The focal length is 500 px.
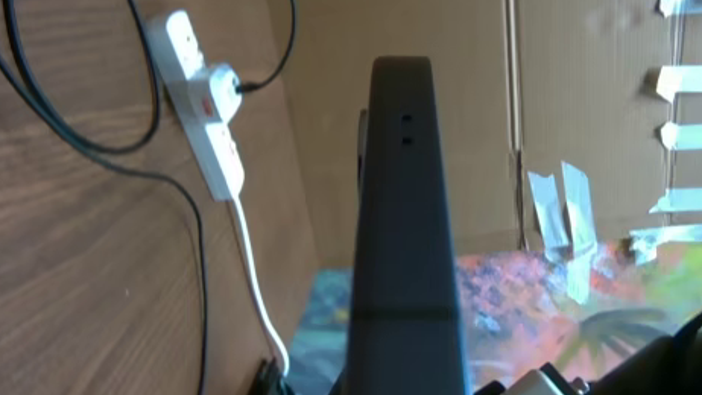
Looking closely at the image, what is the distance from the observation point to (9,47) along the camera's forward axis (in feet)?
1.09

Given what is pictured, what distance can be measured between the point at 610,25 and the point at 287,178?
66.5 cm

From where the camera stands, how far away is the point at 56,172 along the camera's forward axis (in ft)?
1.17

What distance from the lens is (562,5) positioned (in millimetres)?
879

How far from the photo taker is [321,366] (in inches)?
46.85

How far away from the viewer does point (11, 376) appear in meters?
0.30

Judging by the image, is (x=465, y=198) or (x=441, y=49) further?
(x=465, y=198)

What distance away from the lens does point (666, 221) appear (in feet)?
3.27

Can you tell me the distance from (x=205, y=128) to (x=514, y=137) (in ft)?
2.13

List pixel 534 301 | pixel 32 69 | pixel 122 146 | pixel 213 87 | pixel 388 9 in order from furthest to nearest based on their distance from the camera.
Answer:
1. pixel 534 301
2. pixel 388 9
3. pixel 213 87
4. pixel 122 146
5. pixel 32 69

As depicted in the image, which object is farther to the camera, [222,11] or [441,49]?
[441,49]

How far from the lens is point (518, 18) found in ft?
2.94

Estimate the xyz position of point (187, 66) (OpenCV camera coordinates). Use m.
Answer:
(-0.160, -0.130, 0.512)

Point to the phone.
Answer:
(407,269)

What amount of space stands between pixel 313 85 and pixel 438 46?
0.818ft

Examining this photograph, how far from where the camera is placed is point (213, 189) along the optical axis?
0.59 metres

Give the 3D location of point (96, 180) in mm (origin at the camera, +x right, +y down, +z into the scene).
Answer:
(-191, -13, 396)

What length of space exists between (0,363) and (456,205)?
85.9cm
